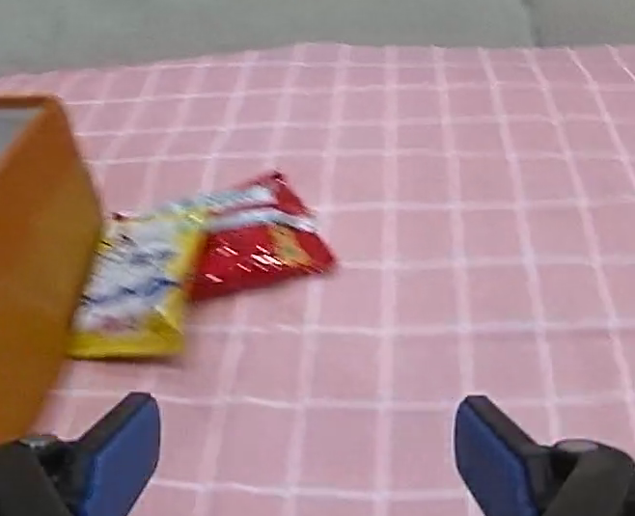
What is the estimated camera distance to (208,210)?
0.376 meters

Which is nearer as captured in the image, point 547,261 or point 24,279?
point 24,279

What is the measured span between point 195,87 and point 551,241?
0.307m

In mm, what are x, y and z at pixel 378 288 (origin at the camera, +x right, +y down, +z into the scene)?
(32, 16, 380)

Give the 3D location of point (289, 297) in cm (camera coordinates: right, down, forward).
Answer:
(-1.5, 2.1, 38.1)

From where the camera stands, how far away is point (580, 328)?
34.4cm

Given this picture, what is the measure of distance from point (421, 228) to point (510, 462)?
0.311m

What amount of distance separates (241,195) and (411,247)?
10.1 centimetres

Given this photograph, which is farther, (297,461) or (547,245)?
(547,245)

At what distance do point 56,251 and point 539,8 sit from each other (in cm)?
50.4

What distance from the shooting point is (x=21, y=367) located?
318mm

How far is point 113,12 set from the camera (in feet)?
2.232

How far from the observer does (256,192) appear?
0.413m

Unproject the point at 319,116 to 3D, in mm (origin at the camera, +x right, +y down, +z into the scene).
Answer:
(2, -100, 506)

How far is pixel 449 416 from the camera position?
0.319 m

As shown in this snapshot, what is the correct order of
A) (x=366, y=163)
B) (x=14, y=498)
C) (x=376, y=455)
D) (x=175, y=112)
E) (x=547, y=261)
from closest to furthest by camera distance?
(x=14, y=498) < (x=376, y=455) < (x=547, y=261) < (x=366, y=163) < (x=175, y=112)

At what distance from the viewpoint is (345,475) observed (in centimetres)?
30.2

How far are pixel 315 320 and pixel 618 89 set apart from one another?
1.010ft

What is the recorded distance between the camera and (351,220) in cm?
41.9

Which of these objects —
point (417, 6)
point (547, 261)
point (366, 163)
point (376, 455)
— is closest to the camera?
point (376, 455)

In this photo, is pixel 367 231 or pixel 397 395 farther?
pixel 367 231

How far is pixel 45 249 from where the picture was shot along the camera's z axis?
0.332 meters

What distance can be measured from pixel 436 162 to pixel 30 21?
1.632 ft
